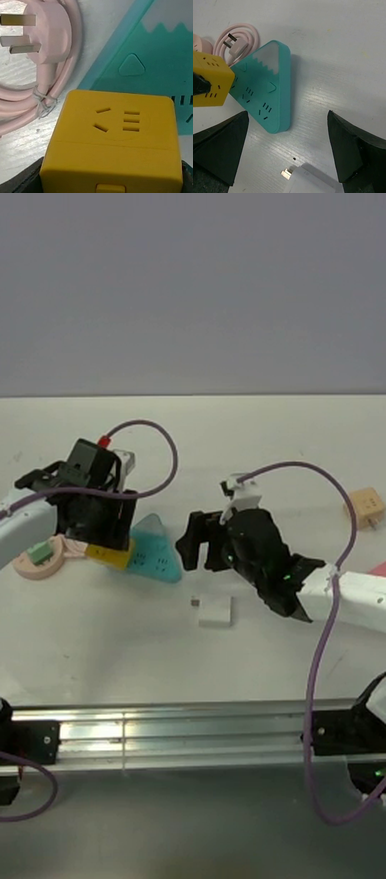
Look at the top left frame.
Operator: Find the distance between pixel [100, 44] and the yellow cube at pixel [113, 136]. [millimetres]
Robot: ~100 mm
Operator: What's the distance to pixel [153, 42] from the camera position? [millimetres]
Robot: 169 mm or so.
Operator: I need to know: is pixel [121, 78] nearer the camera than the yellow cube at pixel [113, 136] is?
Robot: No.
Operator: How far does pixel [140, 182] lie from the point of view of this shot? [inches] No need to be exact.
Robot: 4 in, roughly.
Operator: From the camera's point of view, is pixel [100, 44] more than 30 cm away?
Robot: No.
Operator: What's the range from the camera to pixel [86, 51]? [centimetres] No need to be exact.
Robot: I'd say 21 cm.
